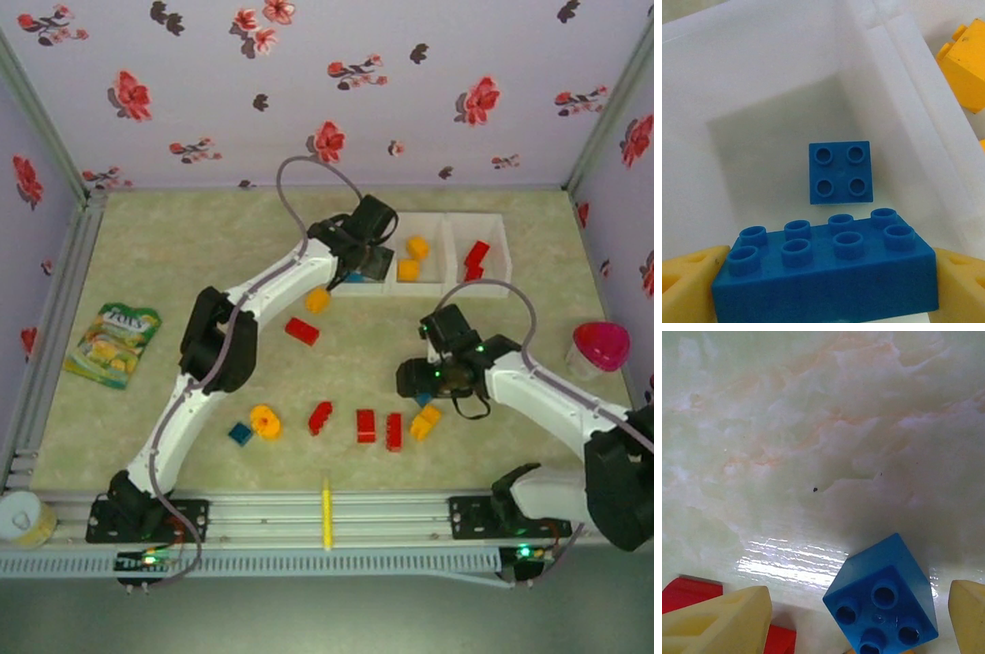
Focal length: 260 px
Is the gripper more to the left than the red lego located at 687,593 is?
Nope

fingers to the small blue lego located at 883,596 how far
~0.9 cm

